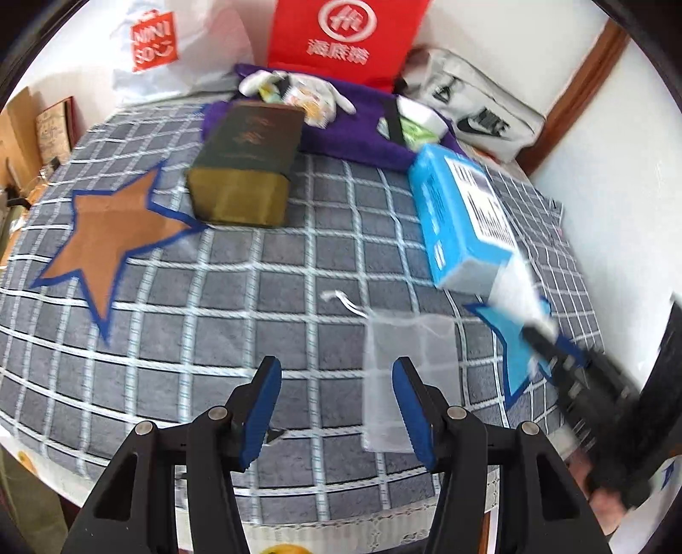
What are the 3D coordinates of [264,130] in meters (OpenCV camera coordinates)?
(-0.058, -0.133, 0.174)

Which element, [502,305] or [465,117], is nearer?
[502,305]

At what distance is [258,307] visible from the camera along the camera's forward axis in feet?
0.582

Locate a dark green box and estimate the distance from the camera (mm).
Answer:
[247, 166], 153 mm

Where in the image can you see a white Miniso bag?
(170, 43)

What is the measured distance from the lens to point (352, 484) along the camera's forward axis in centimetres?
14.1

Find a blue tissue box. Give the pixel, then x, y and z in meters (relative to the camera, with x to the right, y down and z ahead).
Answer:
(464, 222), at (0.106, -0.062, 0.194)

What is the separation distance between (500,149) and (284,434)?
0.619 metres

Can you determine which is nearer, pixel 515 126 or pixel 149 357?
pixel 149 357

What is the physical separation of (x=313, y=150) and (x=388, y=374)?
0.784 ft

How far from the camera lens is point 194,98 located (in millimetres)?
274

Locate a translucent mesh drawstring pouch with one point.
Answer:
(422, 351)

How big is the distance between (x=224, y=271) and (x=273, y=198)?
0.213 ft

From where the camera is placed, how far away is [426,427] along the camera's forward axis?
2.78 inches

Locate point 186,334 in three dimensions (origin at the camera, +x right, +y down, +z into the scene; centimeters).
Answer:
(-10.1, 2.6, 15.4)

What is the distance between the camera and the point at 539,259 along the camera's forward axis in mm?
307

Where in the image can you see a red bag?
(345, 38)

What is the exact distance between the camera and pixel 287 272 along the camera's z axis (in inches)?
7.68

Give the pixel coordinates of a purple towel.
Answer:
(353, 127)

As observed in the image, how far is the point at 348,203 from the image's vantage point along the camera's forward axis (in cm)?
24.5

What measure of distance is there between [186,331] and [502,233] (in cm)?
27.4

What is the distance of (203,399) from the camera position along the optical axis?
0.141 metres

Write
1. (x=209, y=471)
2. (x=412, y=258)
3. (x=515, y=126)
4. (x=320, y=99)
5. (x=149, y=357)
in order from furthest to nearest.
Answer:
(x=515, y=126) → (x=320, y=99) → (x=412, y=258) → (x=149, y=357) → (x=209, y=471)
